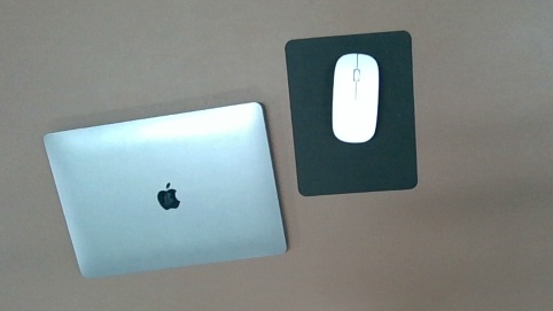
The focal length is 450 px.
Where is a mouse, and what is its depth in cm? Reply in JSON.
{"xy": [355, 111], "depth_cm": 58.0}
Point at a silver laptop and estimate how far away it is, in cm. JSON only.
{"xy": [173, 189], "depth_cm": 61.1}
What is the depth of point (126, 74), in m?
0.589
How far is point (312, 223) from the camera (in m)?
0.628
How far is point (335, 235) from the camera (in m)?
0.631
